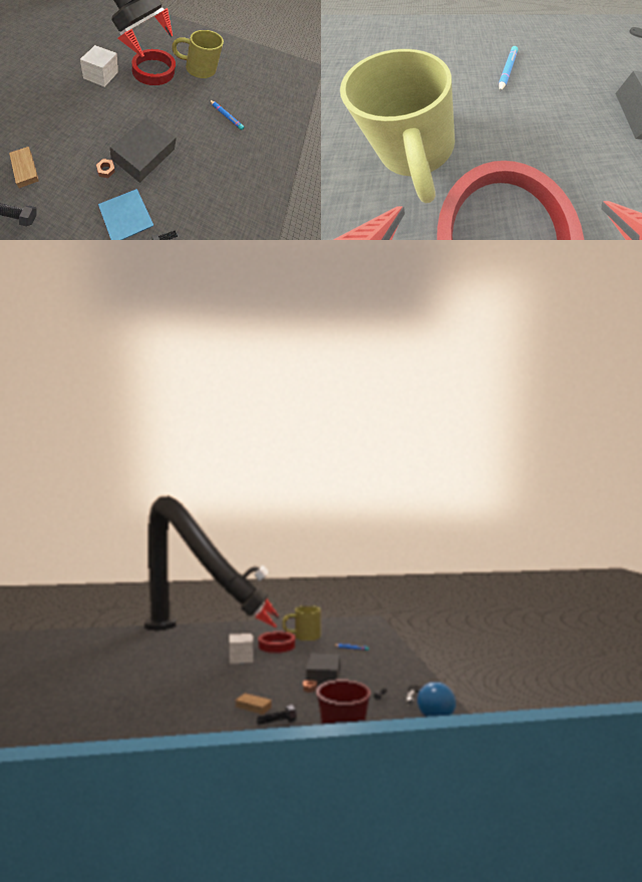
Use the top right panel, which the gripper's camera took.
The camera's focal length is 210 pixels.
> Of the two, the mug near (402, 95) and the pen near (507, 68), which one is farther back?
the pen
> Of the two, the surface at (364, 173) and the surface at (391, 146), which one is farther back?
the surface at (364, 173)
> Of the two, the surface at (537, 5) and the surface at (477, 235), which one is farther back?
the surface at (537, 5)
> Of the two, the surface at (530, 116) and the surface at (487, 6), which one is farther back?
the surface at (487, 6)
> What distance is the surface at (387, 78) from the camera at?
~6.6 inches
